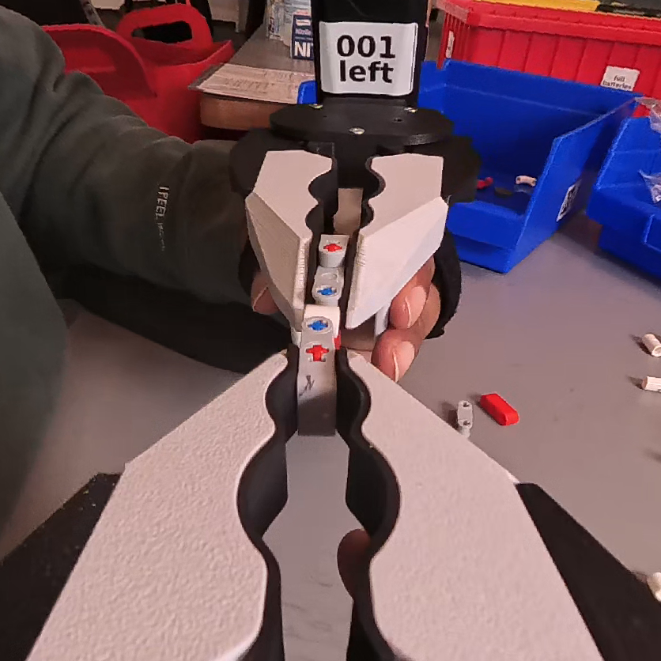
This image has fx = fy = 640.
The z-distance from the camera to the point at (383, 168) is 226 mm.
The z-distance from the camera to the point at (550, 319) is 443 mm.
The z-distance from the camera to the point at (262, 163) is 234 mm.
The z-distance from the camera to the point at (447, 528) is 84 mm.
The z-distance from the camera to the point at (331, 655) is 203 mm.
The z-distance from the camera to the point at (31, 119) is 401 mm.
